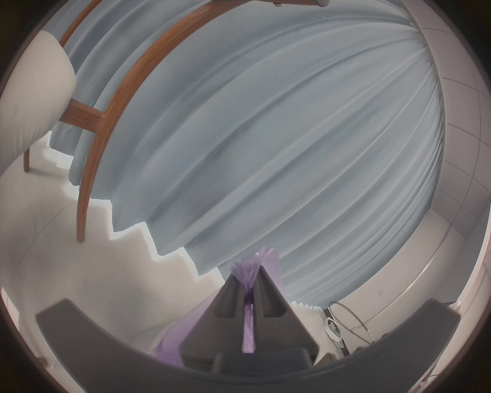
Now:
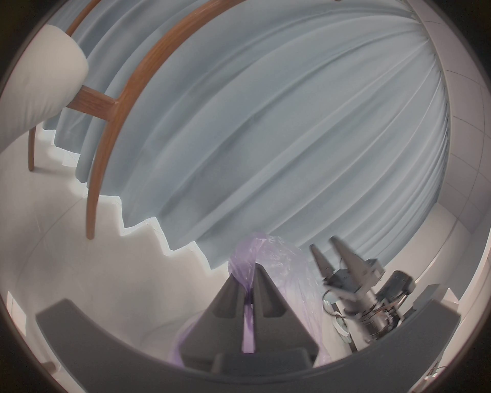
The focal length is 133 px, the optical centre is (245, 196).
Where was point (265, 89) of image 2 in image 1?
[254, 99]
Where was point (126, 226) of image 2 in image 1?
[115, 230]
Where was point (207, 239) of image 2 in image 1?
[195, 245]
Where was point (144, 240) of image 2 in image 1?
[133, 244]
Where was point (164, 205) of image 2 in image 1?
[153, 211]
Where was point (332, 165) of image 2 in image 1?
[320, 175]
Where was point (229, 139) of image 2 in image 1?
[217, 148]
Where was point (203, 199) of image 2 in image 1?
[191, 206]
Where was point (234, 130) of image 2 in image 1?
[222, 139]
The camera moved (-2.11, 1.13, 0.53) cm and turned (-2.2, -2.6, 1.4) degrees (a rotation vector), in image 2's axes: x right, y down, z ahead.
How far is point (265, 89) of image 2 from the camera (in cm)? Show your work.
Same point in image 1: (254, 99)
Lens distortion: too large to triangulate
Estimated depth ≈ 27.7 cm
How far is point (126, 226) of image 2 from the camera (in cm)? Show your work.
Same point in image 1: (115, 230)
Lens distortion: too large to triangulate
Estimated depth ≈ 35.6 cm
